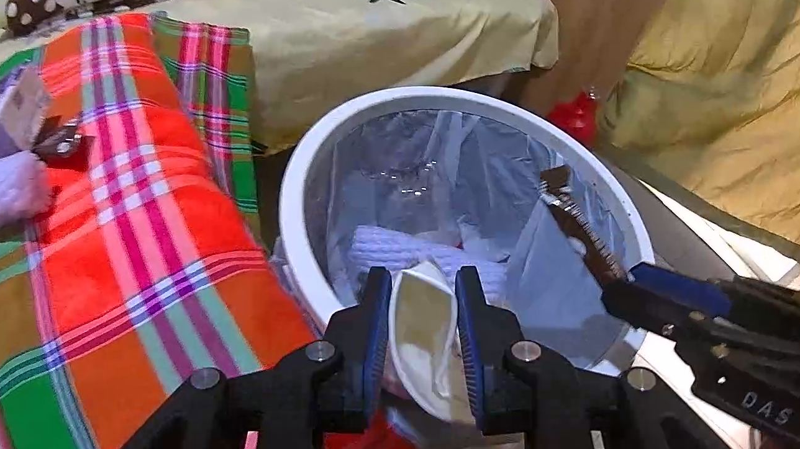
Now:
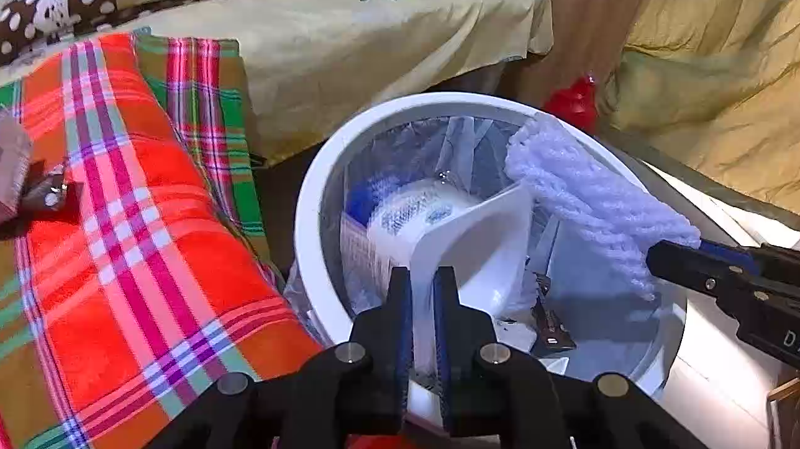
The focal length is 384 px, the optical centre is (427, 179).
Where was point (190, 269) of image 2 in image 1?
[183, 216]
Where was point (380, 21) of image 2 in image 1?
[388, 23]
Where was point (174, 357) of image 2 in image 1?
[156, 291]
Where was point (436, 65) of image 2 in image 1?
[440, 70]
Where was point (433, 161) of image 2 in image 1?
[420, 151]
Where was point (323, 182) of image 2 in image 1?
[312, 154]
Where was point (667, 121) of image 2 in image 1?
[666, 141]
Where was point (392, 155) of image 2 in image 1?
[382, 142]
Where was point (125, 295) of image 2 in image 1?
[120, 235]
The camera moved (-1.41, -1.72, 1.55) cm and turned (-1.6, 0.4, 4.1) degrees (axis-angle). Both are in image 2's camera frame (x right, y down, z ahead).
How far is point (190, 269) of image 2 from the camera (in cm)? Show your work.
In image 1: (183, 216)
Lens distortion: too large to triangulate
Depth ≈ 13.9 cm
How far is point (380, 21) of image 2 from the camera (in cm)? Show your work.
In image 1: (388, 23)
Lens distortion: too large to triangulate
Depth ≈ 56.2 cm
